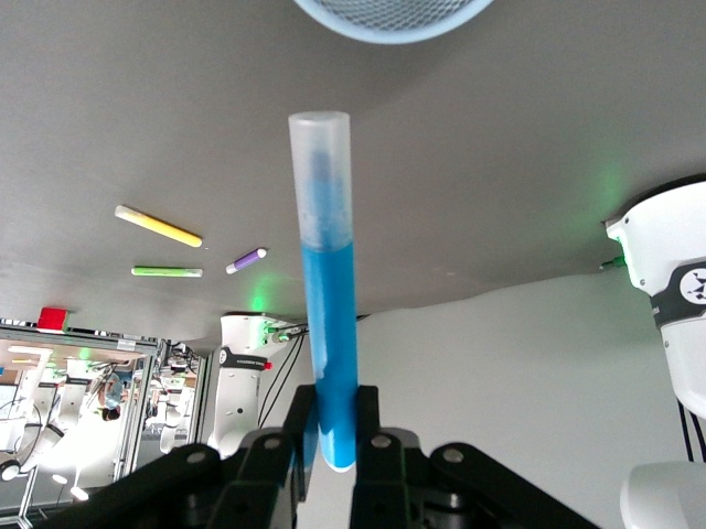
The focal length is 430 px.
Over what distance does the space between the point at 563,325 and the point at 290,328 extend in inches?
27.86

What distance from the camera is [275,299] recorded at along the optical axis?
1013mm

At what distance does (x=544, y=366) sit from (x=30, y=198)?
0.859 metres

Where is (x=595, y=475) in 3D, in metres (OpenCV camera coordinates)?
(0.401, 0.352, 0.709)

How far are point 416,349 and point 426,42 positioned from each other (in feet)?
2.680

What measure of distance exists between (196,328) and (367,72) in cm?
129.8

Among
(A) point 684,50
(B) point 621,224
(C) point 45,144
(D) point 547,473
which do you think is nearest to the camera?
(A) point 684,50

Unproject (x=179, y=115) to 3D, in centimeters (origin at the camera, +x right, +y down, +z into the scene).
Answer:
(-15.8, -13.5, 37.8)

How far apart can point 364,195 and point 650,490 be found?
43.5 cm

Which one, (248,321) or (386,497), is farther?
(248,321)

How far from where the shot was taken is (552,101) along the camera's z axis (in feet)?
1.142

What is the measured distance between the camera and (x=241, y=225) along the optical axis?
1.996 feet

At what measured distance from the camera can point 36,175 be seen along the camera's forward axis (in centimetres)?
48.6

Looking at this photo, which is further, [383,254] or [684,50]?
[383,254]

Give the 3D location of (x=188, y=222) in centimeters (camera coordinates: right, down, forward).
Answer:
(-23.7, -6.2, 60.1)

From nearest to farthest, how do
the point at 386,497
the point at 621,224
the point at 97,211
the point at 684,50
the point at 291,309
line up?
the point at 386,497 < the point at 684,50 < the point at 621,224 < the point at 97,211 < the point at 291,309

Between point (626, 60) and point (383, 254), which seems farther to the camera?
point (383, 254)

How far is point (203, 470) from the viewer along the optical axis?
10.7 centimetres

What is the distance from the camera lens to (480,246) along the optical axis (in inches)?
25.84

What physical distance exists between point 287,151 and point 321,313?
328mm

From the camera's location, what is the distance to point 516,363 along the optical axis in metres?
0.839

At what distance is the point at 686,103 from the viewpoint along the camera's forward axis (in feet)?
1.132

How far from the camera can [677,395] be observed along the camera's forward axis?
44.8 cm
